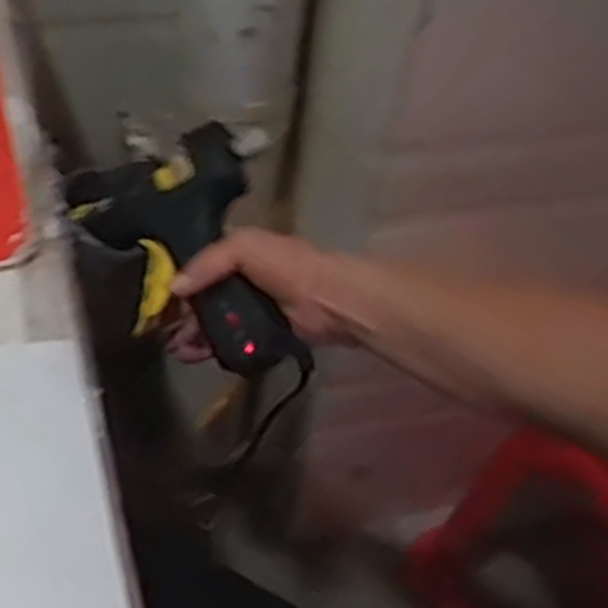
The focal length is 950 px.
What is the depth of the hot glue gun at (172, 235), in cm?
60.3
